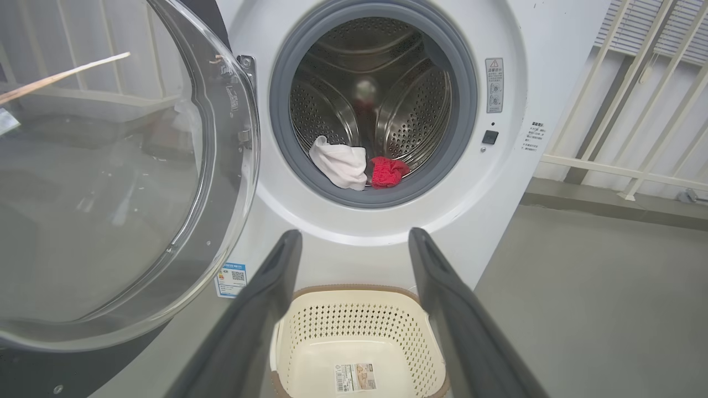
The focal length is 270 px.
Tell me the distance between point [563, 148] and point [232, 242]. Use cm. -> ~174.0 cm.
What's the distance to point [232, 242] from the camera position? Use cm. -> ~30.2 cm.
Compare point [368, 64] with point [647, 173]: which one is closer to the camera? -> Point [368, 64].
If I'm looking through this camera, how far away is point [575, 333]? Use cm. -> ~71.8 cm.
